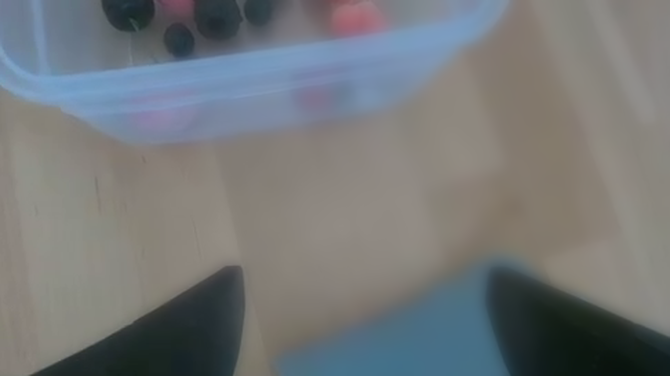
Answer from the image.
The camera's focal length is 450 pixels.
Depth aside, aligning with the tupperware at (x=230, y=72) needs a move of 4.1cm left and 5.1cm up.
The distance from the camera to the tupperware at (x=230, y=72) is 14.1cm.
